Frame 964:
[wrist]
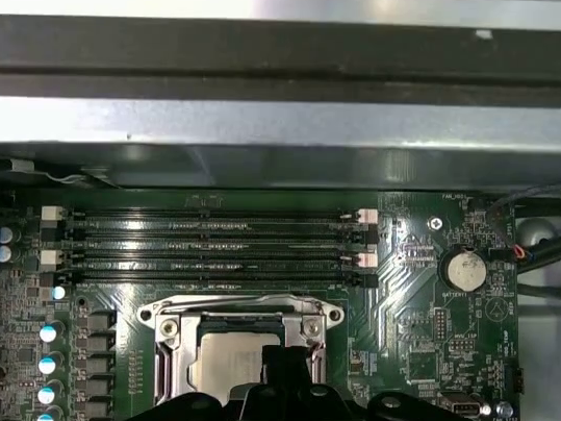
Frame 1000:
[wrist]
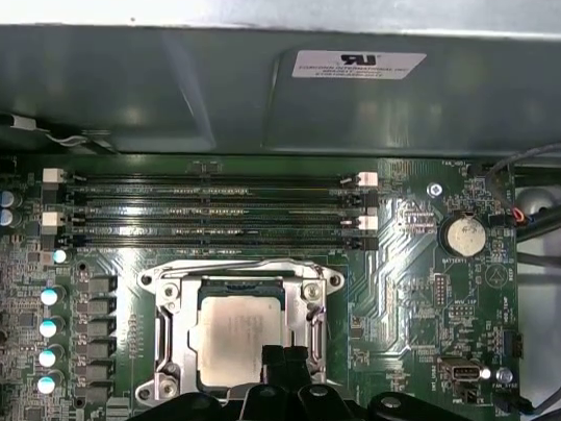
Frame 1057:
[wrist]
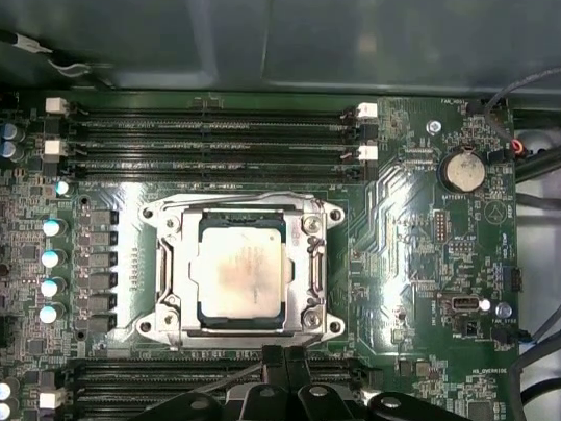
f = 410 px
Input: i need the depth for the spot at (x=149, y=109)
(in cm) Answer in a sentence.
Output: Seen from the camera, the spot at (x=149, y=109) lies at a depth of 20.2 centimeters.
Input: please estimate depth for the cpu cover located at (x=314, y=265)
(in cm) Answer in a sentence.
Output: In this image, the depth of the cpu cover located at (x=314, y=265) is roughly 20.4 centimeters.
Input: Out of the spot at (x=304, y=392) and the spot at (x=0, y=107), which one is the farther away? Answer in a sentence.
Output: Given the spot at (x=304, y=392) and the spot at (x=0, y=107), the farther one from the lens is the spot at (x=0, y=107).
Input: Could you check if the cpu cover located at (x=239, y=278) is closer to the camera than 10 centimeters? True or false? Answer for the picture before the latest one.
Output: false
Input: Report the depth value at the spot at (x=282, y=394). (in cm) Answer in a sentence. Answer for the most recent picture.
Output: The spot at (x=282, y=394) is at a depth of 11.3 centimeters.
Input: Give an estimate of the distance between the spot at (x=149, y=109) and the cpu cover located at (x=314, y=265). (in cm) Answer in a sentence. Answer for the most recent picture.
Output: Between the spot at (x=149, y=109) and the cpu cover located at (x=314, y=265), the distance is 11.2 centimeters.
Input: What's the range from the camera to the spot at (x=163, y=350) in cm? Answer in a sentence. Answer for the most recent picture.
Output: The camera sees the spot at (x=163, y=350) at a depth of 20.0 centimeters.
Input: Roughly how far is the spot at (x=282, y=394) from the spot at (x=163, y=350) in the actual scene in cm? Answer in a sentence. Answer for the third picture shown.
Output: The distance separating the spot at (x=282, y=394) and the spot at (x=163, y=350) is roughly 10.7 centimeters.
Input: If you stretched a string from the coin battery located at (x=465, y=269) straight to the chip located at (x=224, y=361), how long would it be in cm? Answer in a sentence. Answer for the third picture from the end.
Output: The Euclidean distance from the coin battery located at (x=465, y=269) to the chip located at (x=224, y=361) measures 12.8 centimeters.
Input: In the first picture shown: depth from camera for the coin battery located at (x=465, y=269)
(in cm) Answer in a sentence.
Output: Measured from the camera, the coin battery located at (x=465, y=269) is 21.1 centimeters away.
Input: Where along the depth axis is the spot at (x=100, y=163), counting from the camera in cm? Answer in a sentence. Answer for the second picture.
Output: The photo places the spot at (x=100, y=163) at a depth of 20.1 centimeters.
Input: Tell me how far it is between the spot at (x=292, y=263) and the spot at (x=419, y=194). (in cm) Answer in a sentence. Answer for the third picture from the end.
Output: In the real scene, the spot at (x=292, y=263) and the spot at (x=419, y=194) are separated by 7.4 centimeters, point to point.
